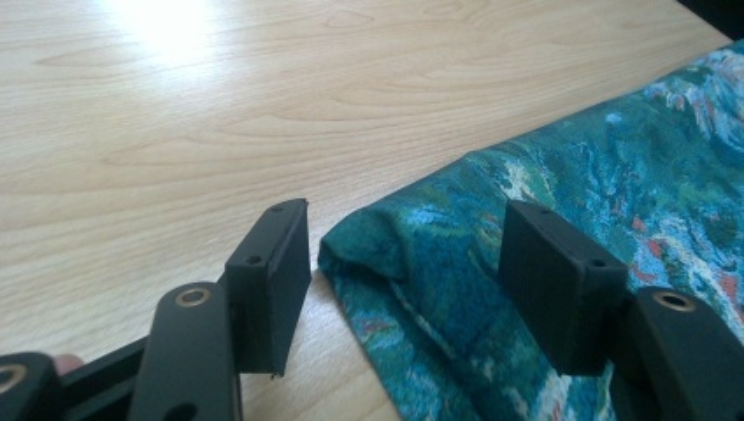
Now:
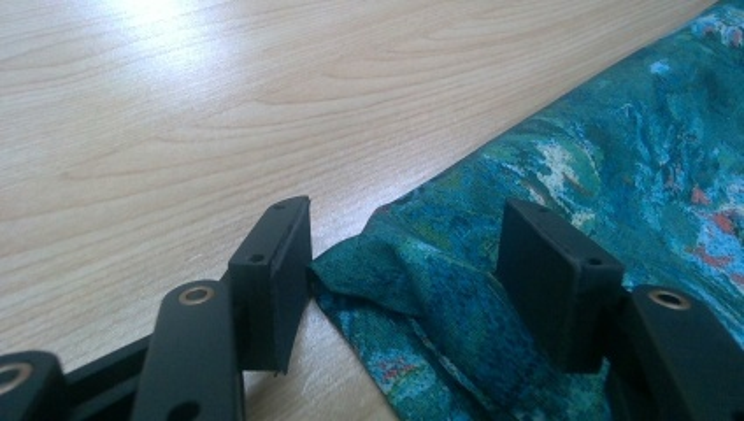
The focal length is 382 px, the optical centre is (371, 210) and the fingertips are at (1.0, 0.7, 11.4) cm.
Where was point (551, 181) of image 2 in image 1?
[512, 193]
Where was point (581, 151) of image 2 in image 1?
[539, 174]
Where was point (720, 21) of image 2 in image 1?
[667, 89]
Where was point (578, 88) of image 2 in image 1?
[546, 125]
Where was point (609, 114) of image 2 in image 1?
[567, 148]
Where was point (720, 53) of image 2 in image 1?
[664, 114]
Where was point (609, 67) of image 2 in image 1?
[573, 114]
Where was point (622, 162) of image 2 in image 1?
[574, 187]
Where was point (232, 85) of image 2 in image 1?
[253, 98]
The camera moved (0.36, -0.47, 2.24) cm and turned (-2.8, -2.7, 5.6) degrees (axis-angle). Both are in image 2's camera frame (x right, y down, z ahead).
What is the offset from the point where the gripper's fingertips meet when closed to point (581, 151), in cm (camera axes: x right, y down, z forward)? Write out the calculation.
Match in image 1: (539, 174)
Lens distortion: small
With the camera's turn undone = (539, 174) rotated by (2.8, 2.7, -5.6) degrees = (557, 136)
Parallax in x = 557 − 581 = -24 px
Pixels from centre = 557 − 371 = 186 px
Depth = (focal length × move right − pixels from centre × move ahead) / parallax = (382 × 0.36 − 186 × 2.24) / (-24) = (137.52 − 416.64) / (-24) = -279.12 / (-24) = 11.6 cm
Right of the camera = (x − centre x) × depth / focal length = (581 − 371) × 11.6 / 382 = 6.4 cm
Down from the camera = (y − centre y) × depth / focal length = (151 − 210) × 11.6 / 382 = -1.8 cm
Offset = (right, down, depth) − fingertips = (6.4, -1.8, 11.6) − (1.0, 0.7, 11.4) = (5.4, -2.5, 0.2) cm
Is that point where the fingertips would close? no
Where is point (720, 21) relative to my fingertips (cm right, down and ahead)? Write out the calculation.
Match in image 1: (667, 89)
Lens distortion: small
With the camera's turn undone = (667, 89) rotated by (2.8, 2.7, -5.6) degrees = (688, 32)
Parallax in x = 688 − 720 = -32 px
Pixels from centre = 688 − 371 = 317 px
Depth = (focal length × move right − pixels from centre × move ahead) / parallax = (382 × 0.36 − 317 × 2.24) / (-32) = (137.52 − 710.08) / (-32) = -572.56 / (-32) = 17.9 cm
Right of the camera = (x − centre x) × depth / focal length = (720 − 371) × 17.9 / 382 = 16.4 cm
Down from the camera = (y − centre y) × depth / focal length = (21 − 210) × 17.9 / 382 = -8.9 cm
Offset = (right, down, depth) − fingertips = (16.4, -8.9, 17.9) − (1.0, 0.7, 11.4) = (15.4, -9.6, 6.5) cm
Is that point where the fingertips would close? no
